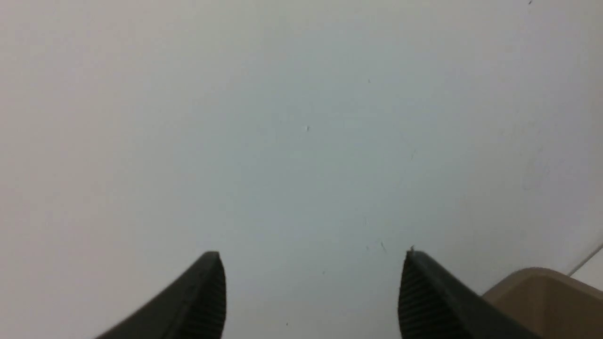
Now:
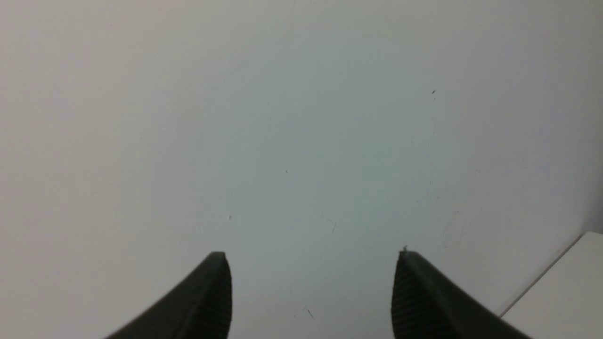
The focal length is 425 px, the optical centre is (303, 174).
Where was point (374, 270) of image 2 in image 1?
[451, 205]
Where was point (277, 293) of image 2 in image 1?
[352, 219]
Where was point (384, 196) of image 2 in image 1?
[468, 122]
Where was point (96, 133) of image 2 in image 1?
[172, 13]
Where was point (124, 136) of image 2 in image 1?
[201, 20]
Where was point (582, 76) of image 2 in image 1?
out of view
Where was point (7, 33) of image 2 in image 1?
out of view
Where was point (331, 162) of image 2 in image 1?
[416, 76]
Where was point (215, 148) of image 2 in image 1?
[296, 46]
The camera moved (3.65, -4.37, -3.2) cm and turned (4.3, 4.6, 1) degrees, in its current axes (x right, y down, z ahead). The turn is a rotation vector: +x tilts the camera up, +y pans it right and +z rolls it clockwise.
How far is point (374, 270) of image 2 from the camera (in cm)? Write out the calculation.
Same point in image 1: (451, 205)
Lens distortion: small
Without the rotation = (451, 205) rotated by (-4.3, -4.6, -1) degrees = (415, 234)
Shift in x = 415 - 374 = 41 px
Pixels from centre = 415 - 303 = 112 px
Depth = (focal length * move right - pixels from centre * move ahead) / shift = (425 * 3.65 - 112 * (-3.2)) / 41 = (1551.25 - (-358.4)) / 41 = 1909.65 / 41 = 46.6 cm
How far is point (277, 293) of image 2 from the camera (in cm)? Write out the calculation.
Same point in image 1: (352, 219)
Lens distortion: small
Without the rotation = (352, 219) rotated by (-4.3, -4.6, -1) degrees = (319, 251)
Shift in x = 319 - 277 = 42 px
Pixels from centre = 319 - 303 = 16 px
Depth = (focal length * move right - pixels from centre * move ahead) / shift = (425 * 3.65 - 16 * (-3.2)) / 42 = (1551.25 - (-51.2)) / 42 = 1602.45 / 42 = 38.2 cm
